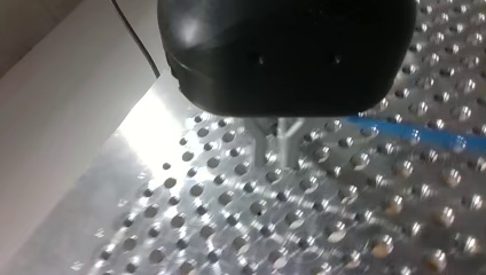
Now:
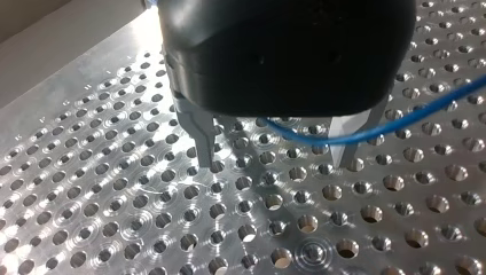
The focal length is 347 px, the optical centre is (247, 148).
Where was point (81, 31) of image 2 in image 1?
[29, 99]
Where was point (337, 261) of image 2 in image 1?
out of view
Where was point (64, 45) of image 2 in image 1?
[14, 118]
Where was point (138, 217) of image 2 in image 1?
out of view
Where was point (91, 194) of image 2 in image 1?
out of view
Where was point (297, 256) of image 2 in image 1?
out of view
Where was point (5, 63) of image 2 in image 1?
out of view
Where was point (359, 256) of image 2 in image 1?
out of view
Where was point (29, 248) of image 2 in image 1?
out of view
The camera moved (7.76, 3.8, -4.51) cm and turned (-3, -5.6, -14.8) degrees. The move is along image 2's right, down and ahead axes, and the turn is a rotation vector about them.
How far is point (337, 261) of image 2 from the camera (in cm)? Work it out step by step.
In image 1: out of view, so can't triangulate
Estimated depth ~ 14.6 cm
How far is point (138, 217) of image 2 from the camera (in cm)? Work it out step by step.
In image 1: out of view, so can't triangulate
Estimated depth ~ 18.2 cm
